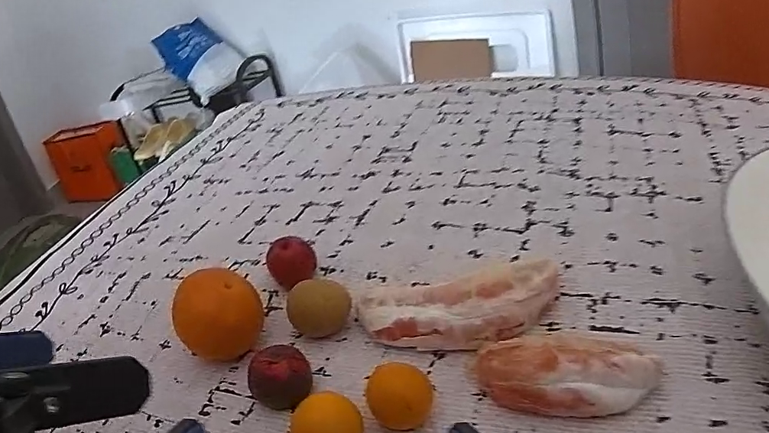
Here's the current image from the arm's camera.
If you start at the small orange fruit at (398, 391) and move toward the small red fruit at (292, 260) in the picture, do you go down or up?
up
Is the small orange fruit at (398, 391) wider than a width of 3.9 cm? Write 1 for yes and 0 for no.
0
